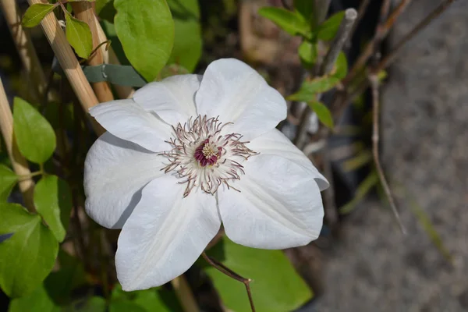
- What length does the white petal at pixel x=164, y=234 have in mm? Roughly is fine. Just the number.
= 68
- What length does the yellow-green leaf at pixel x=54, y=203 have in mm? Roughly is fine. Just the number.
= 40
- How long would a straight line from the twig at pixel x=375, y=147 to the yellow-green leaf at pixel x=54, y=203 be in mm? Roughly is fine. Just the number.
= 245
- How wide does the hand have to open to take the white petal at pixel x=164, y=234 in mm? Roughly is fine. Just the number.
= 43
